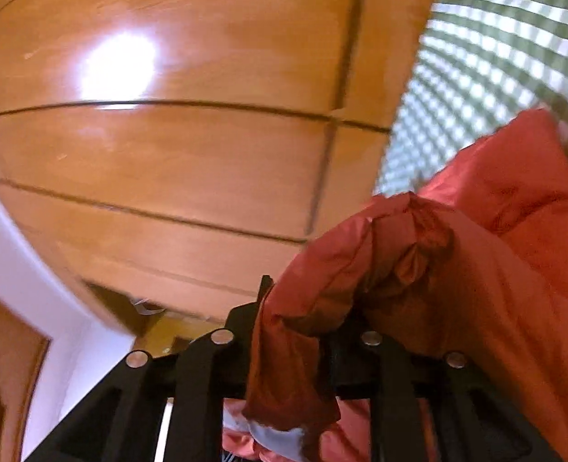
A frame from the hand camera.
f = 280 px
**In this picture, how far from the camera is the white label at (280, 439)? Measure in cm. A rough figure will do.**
8

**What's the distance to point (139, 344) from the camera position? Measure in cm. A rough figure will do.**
248

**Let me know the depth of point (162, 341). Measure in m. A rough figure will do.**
2.53

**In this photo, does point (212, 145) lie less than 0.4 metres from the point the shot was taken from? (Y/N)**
N

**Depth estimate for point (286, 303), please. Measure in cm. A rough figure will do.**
8

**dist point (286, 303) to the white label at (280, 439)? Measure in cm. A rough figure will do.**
5

